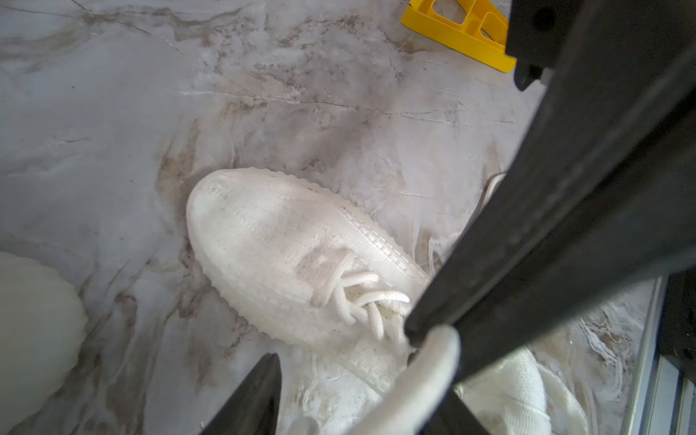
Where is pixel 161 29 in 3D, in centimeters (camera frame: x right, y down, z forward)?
(-13.6, -13.8, 18.2)

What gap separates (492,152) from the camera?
236 millimetres

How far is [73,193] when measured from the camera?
0.475 ft

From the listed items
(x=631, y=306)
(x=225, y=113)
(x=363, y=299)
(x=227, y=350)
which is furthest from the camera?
(x=631, y=306)

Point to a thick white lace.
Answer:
(427, 368)

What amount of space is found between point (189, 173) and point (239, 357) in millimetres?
116

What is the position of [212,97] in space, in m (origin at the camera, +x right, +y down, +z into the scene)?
(-0.097, -0.089, 0.180)

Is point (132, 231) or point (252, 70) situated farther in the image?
point (252, 70)

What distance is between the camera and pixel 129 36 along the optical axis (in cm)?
17.5

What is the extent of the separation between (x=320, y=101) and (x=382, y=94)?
0.06 m

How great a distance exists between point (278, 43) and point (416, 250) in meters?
0.20

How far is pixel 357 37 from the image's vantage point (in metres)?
0.23

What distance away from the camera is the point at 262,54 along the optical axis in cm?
19.9

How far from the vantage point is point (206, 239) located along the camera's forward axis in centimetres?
12.5

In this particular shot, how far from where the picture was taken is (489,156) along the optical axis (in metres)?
0.23

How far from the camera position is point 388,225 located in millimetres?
190

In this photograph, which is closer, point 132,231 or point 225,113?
point 132,231
